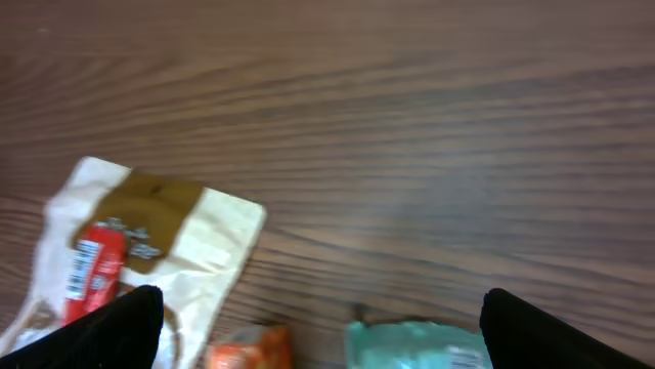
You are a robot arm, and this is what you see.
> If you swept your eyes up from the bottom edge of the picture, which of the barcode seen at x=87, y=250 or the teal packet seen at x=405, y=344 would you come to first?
the teal packet
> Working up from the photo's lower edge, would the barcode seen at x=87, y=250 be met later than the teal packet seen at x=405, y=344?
yes
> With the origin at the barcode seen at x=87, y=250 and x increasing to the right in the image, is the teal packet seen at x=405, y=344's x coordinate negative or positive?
positive
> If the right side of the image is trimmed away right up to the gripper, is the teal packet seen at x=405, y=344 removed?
yes
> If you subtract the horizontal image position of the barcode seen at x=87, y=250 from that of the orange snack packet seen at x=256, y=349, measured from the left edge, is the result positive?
yes
